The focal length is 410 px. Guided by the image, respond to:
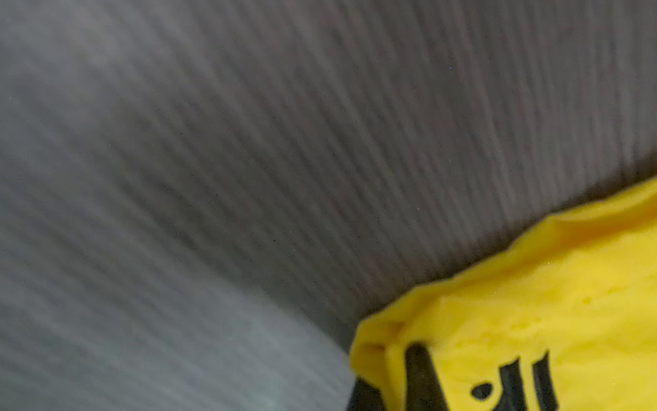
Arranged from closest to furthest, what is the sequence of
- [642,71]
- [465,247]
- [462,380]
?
[642,71] → [465,247] → [462,380]

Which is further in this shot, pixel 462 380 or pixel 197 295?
pixel 462 380

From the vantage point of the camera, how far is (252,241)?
0.239 ft

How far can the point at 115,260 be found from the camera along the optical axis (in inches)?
2.81

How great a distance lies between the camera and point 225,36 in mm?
51

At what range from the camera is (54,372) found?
3.35 inches

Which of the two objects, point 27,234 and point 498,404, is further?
point 498,404

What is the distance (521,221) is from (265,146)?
0.176ft

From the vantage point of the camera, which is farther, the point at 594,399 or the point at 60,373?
the point at 594,399

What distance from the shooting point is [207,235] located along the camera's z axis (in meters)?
0.07

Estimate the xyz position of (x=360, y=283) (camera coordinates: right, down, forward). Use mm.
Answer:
(7, 14, 84)

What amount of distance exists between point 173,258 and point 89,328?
0.065 feet

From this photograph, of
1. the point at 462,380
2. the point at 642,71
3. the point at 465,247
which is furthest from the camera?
the point at 462,380

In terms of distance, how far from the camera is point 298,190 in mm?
68

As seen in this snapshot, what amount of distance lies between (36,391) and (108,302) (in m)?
0.03

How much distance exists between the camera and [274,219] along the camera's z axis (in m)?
0.07

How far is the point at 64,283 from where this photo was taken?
73 millimetres

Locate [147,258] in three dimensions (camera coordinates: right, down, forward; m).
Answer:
(-0.028, 0.007, 0.072)

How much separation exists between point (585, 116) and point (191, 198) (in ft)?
0.22

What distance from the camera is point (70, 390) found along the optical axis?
0.09m

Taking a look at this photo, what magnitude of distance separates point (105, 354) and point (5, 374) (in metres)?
0.01

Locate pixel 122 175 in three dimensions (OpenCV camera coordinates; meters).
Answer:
(-0.028, -0.004, 0.062)

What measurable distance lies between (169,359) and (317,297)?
3.0cm
